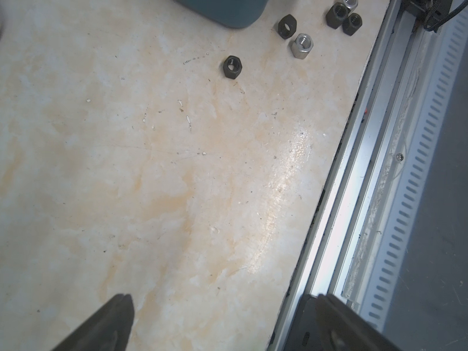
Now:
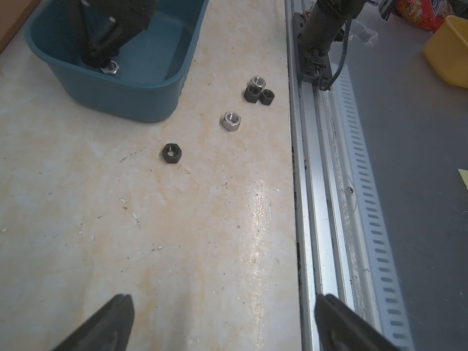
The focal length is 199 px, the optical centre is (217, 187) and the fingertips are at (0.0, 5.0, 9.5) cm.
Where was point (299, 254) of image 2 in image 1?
[322, 199]
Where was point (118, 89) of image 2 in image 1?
out of view
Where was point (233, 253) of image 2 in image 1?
[263, 178]
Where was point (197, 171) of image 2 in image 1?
[251, 93]
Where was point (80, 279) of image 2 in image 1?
[141, 157]
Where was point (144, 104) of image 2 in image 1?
[228, 4]
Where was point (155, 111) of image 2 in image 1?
[238, 15]
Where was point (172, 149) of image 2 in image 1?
[234, 63]
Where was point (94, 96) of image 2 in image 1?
out of view
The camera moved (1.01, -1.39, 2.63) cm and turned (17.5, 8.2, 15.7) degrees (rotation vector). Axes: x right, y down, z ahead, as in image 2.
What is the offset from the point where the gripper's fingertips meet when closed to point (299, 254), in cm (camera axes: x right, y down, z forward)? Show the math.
In image 1: (322, 199)
Lens distortion: small, but non-square pixels can throw off triangulation
Estimated depth ~ 23.9 cm
Right of the camera ~ 9.8 cm
Down from the camera ~ 7.5 cm
Offset = (right, down, depth) - fingertips = (9.8, 7.5, 23.9) - (0.0, 5.0, 9.5) = (9.8, 2.5, 14.4) cm
If I closed now, would that point be between the fingertips? no
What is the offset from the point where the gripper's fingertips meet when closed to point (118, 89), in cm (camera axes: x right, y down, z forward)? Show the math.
In image 1: out of view, so can't triangulate
Estimated depth ~ 21.1 cm
Right of the camera ~ -10.7 cm
Down from the camera ~ -9.7 cm
Offset = (right, down, depth) - fingertips = (-10.7, -9.7, 21.1) - (0.0, 5.0, 9.5) = (-10.7, -14.7, 11.6) cm
If I closed now, would that point be between the fingertips? no
